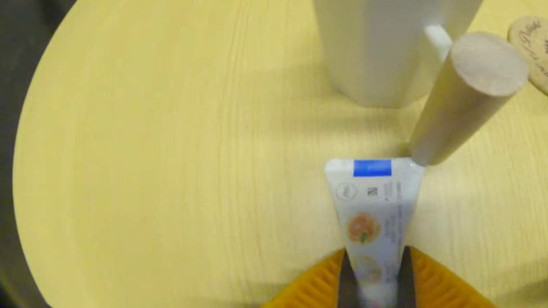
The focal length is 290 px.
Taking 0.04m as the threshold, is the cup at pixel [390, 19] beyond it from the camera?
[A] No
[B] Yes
[B] Yes

